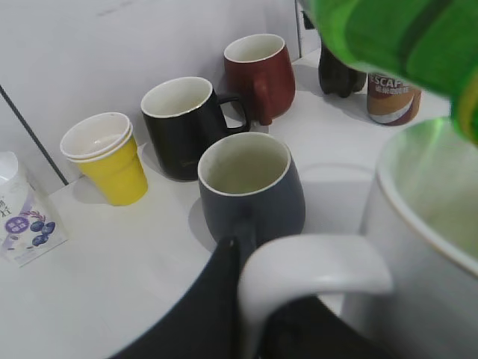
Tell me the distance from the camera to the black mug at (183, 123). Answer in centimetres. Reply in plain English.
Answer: The camera depth at the black mug at (183, 123) is 37.7 centimeters.
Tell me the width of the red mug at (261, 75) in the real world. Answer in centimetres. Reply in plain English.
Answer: For the red mug at (261, 75), the width is 8.6 centimeters.
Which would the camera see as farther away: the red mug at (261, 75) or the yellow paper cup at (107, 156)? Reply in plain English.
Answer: Of the red mug at (261, 75) and the yellow paper cup at (107, 156), the camera is farther from the red mug.
